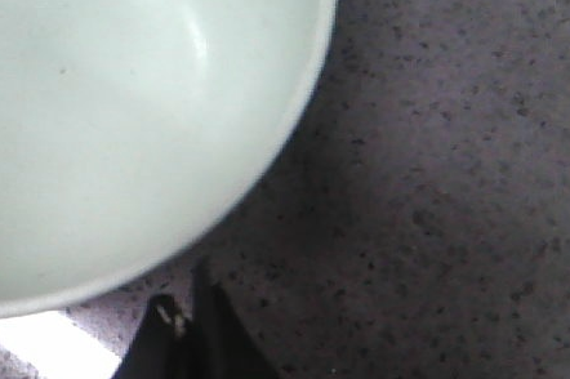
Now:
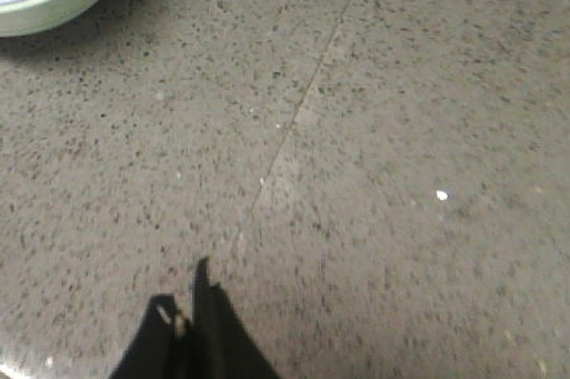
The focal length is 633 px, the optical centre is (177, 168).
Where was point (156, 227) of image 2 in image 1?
out of view
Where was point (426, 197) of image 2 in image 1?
out of view
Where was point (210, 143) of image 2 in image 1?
out of view
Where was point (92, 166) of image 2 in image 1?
out of view
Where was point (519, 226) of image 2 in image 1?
out of view
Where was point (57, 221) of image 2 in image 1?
out of view
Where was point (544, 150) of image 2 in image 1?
out of view
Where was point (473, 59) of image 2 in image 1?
out of view
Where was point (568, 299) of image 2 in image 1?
out of view
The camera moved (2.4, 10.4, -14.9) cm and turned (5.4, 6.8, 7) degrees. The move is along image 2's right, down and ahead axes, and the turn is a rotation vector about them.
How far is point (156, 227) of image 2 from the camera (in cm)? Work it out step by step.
Same point in image 1: out of view, so can't triangulate
Depth ≈ 28.0 cm
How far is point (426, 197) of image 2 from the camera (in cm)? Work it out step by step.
Same point in image 1: out of view, so can't triangulate
Depth ≈ 28.2 cm
